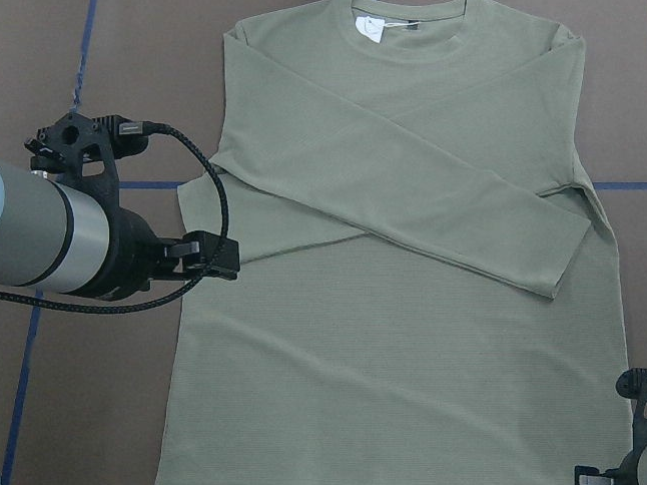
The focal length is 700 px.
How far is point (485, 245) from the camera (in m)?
0.864
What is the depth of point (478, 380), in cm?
81.0
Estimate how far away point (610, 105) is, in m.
0.943
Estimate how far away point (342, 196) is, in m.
0.884
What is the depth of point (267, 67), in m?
0.954
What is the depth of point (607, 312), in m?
0.838
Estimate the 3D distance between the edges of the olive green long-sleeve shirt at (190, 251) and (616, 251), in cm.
53.5
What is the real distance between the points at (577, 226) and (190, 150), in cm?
50.7
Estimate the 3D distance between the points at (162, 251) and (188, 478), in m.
0.317
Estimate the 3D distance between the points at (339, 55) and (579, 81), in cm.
32.9
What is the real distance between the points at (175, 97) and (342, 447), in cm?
51.4
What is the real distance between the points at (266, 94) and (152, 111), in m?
0.154
